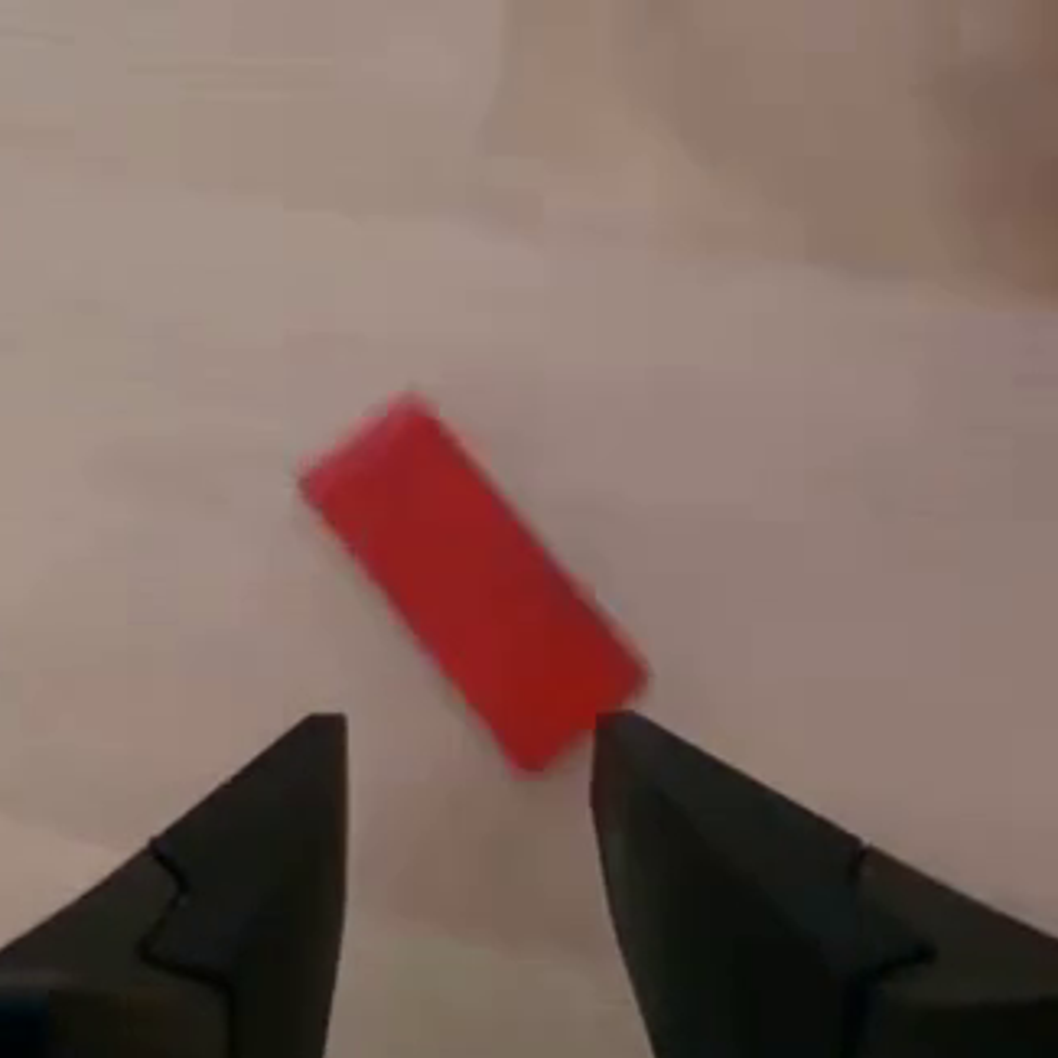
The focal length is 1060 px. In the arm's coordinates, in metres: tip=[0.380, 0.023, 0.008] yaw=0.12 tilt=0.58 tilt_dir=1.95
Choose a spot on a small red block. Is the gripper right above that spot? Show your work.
Small red block: at (476, 587)
Where the gripper would land: (498, 764)
Offset right in the picture: about -0.001 m
Offset up in the picture: about 0.022 m
Picture right, in the arm's axes = (cos(yaw), sin(yaw)) = (cos(0.12), sin(0.12)) = (0.993, 0.120)
Picture up, in the arm's axes = (-sin(yaw), cos(yaw)) = (-0.120, 0.993)
Move = offset right * picture right + offset up * picture up = -0.001 * (0.993, 0.120) + 0.022 * (-0.120, 0.993) = (-0.004, 0.022) m
New position = tip + move = (0.380, 0.023) + (-0.004, 0.022) = (0.376, 0.045) m
Length of the move = sqrt((-0.004)^2 + 0.022^2) = 0.022 m
Lined up (within 0.02 m)? 0.022 >= 0.02, so no
